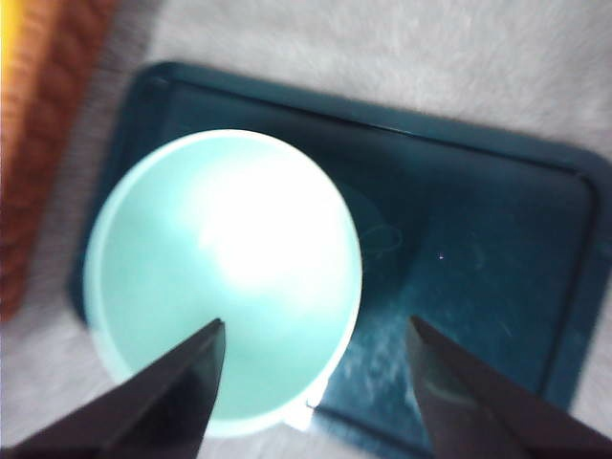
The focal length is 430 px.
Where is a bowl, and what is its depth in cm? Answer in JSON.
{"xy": [226, 277], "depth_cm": 23.3}
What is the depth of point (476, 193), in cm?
20.4
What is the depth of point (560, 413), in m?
0.07
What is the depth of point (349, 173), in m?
0.22
